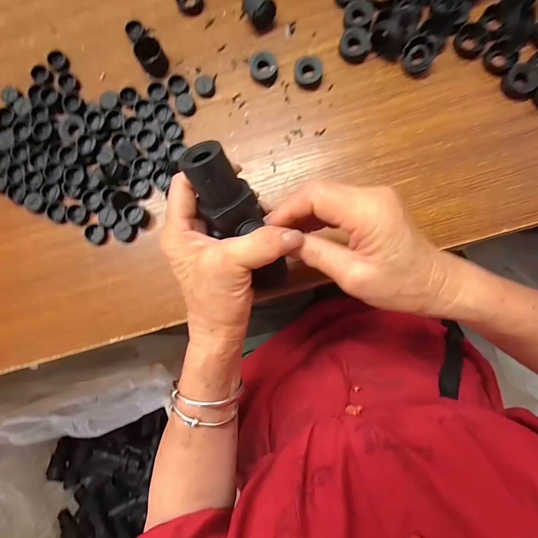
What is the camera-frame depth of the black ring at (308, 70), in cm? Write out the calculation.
Edge pixels: (309, 55), (309, 89)
Real size across the line of sight ≈ 3.6 cm
Size in the image = 89 - 55 = 34 px
Focal length ≈ 300 px
Depth = focal length · real size / size in the image = 300 · 3.6 / 34 = 31.8 cm
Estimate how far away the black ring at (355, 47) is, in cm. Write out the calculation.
Edge pixels: (355, 27), (355, 64)
Real size across the line of sight ≈ 3.8 cm
Size in the image = 64 - 27 = 37 px
Depth = focal length · real size / size in the image = 300 · 3.8 / 37 = 30.8 cm
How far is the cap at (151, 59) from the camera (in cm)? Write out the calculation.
Edge pixels: (140, 37), (163, 77)
Real size across the line of sight ≈ 4.9 cm
Size in the image = √((163 - 140)² + (77 - 37)²) = 46 px
Depth = focal length · real size / size in the image = 300 · 4.9 / 46 = 32.0 cm
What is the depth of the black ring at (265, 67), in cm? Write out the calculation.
Edge pixels: (265, 51), (265, 86)
Real size across the line of sight ≈ 3.7 cm
Size in the image = 86 - 51 = 35 px
Depth = focal length · real size / size in the image = 300 · 3.7 / 35 = 31.7 cm
